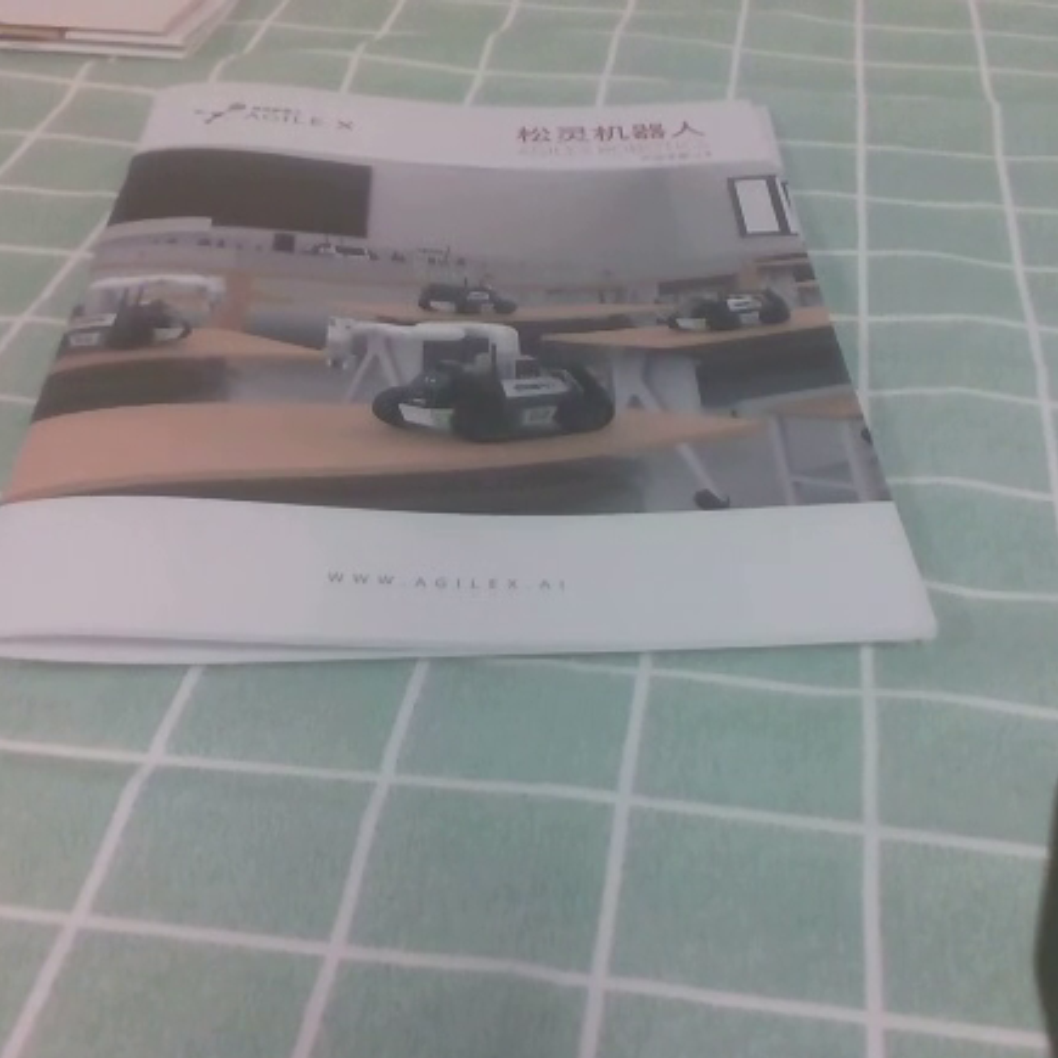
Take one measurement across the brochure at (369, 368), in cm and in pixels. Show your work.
True size ≈ 21.6 cm
Opposite edges: (48, 376), (846, 358)
Size in the image = √((846 - 48)² + (376 - 358)²) = 798 px
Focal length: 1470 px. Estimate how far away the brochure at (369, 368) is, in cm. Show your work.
Distance = focal length · true size / size in the image = 1470 · 21.6 / 798 = 39.8 cm
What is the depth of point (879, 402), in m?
0.401
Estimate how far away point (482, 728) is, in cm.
30.6
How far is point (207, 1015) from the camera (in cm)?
25.5
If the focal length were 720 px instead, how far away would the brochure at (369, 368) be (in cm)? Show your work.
Distance = focal length · true size / size in the image = 720 · 21.6 / 798 = 19.5 cm
